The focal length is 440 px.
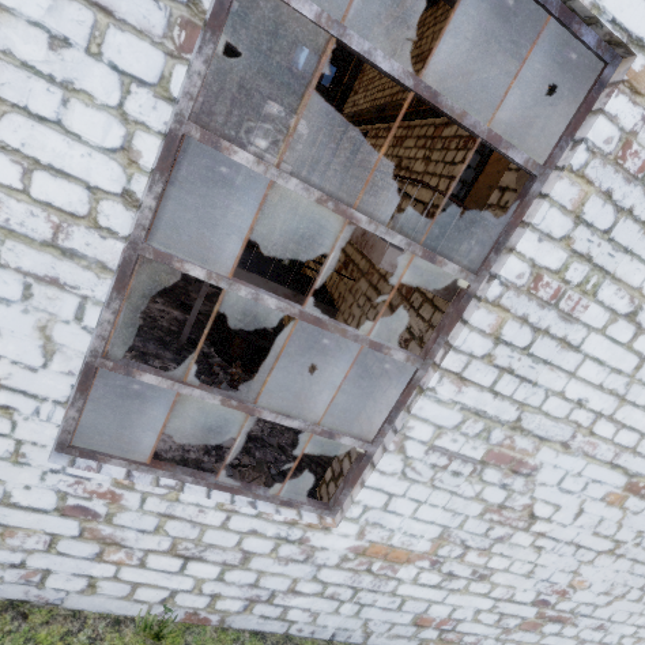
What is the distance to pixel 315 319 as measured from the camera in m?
3.93

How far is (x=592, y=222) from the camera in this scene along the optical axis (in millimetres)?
3820

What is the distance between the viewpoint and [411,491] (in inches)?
186

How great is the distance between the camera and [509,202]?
5.53 metres

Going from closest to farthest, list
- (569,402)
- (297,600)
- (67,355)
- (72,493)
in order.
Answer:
(67,355), (72,493), (569,402), (297,600)

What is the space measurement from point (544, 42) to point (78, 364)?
4.93 m

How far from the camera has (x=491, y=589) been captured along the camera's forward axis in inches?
222

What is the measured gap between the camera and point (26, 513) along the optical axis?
4063 millimetres

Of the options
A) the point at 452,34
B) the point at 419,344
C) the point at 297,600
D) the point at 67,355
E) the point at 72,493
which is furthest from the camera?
the point at 452,34

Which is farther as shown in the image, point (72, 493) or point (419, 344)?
point (419, 344)

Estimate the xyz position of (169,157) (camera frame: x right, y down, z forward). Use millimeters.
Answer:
(-1101, -1196, 3278)

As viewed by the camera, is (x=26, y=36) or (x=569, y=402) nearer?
(x=26, y=36)

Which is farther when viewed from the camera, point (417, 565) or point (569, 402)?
point (417, 565)

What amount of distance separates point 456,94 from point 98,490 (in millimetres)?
8520

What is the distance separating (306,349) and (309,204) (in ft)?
30.5

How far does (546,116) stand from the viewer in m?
5.51

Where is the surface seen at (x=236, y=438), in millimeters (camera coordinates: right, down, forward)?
(-1506, 2069, 7730)

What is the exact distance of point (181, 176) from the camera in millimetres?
20093

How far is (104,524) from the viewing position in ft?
13.9

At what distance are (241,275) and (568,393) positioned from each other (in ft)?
21.9

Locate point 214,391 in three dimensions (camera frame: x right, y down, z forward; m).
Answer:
(-1.00, 0.65, 4.11)

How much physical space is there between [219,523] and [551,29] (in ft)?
18.6

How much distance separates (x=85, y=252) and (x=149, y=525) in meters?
2.73
